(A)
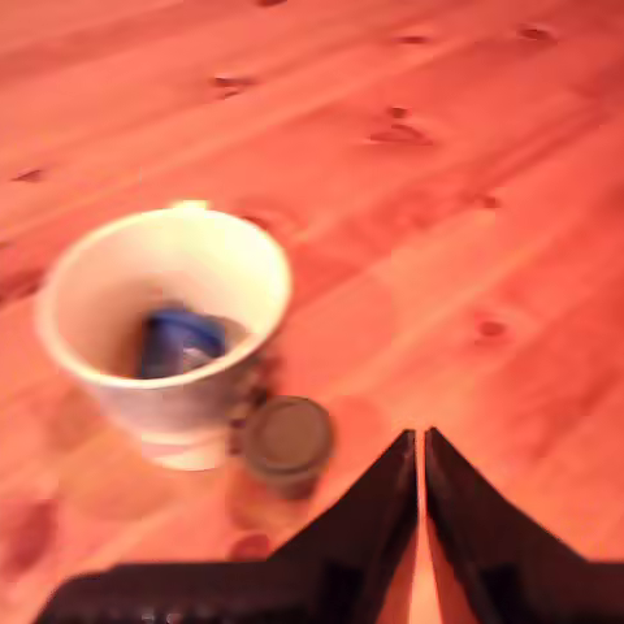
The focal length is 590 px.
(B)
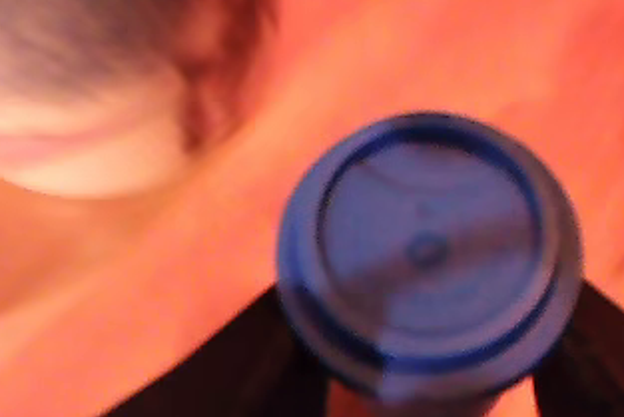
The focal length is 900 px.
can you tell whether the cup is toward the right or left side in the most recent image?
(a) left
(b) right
(b) right
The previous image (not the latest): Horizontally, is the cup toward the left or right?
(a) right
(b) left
(b) left
